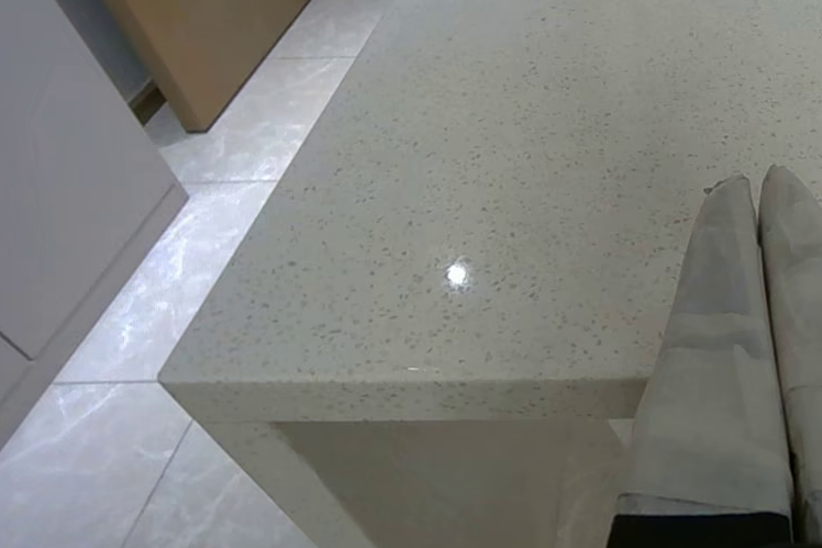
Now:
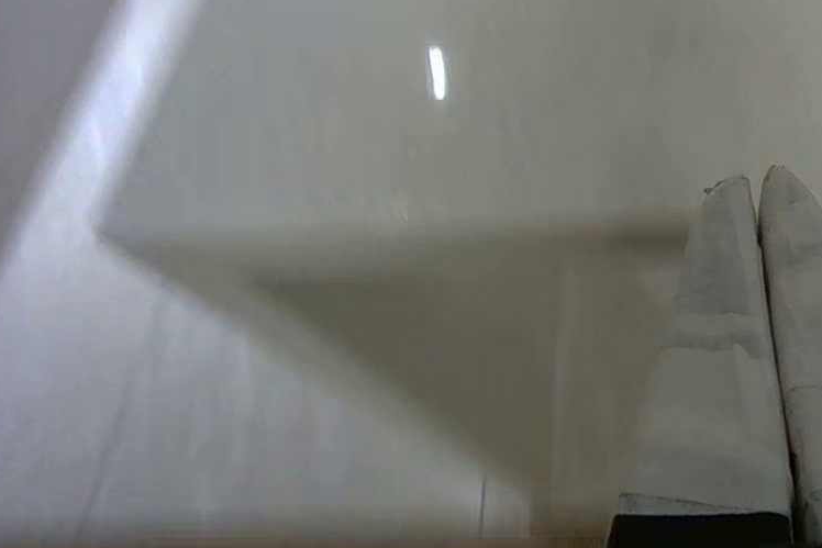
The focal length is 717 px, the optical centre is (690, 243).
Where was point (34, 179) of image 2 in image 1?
[54, 362]
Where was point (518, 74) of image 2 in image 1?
[546, 248]
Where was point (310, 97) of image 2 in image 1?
[362, 264]
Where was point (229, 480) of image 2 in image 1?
out of view
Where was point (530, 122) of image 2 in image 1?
[555, 288]
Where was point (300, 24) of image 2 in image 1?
[360, 205]
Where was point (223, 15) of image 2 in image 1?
[295, 196]
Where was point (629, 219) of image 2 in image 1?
[641, 373]
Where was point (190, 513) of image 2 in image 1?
out of view
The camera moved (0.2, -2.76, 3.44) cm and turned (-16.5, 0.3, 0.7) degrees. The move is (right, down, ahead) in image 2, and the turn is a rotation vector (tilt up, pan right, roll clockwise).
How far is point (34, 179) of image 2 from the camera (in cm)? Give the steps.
Same point in image 1: (54, 362)
Lens distortion: too large to triangulate
Depth ≈ 120.7 cm
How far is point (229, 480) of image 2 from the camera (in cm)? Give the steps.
Same point in image 1: out of view, so can't triangulate
Depth ≈ 102.4 cm
